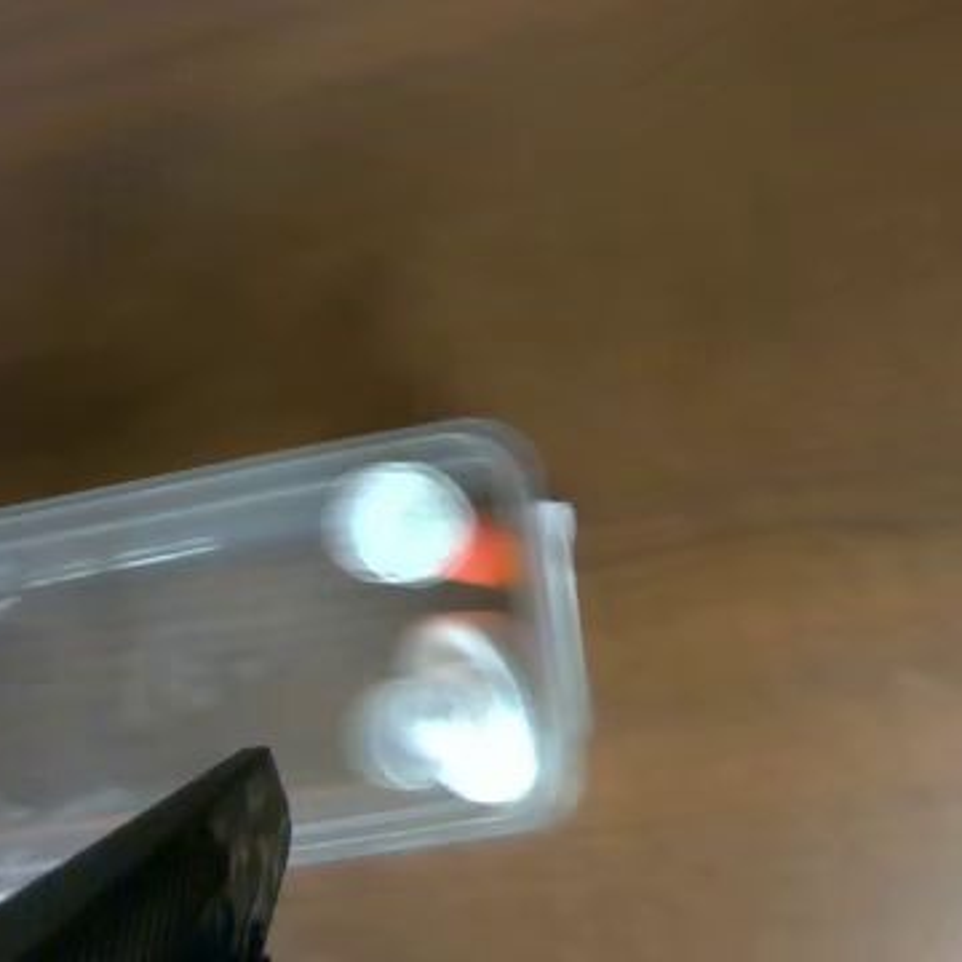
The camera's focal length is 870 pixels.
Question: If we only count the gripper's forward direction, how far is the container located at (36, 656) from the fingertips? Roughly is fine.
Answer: 261mm

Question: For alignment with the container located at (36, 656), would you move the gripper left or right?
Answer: left

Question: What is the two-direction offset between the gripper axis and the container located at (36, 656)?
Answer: left 274mm, then down 174mm

